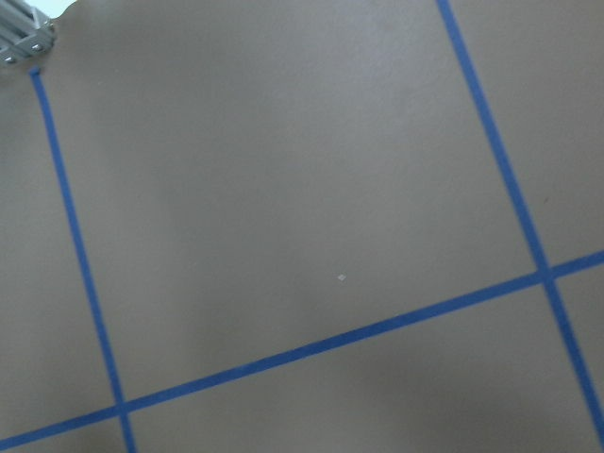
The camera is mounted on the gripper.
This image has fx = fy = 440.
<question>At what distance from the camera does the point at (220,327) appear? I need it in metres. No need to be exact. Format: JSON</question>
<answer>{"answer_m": 0.39}</answer>
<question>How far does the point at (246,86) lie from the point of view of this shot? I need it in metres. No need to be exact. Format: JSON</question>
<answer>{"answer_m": 0.42}</answer>
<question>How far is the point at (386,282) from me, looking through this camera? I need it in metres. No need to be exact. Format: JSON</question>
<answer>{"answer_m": 0.38}</answer>
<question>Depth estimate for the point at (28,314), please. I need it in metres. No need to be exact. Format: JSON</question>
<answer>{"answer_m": 0.42}</answer>
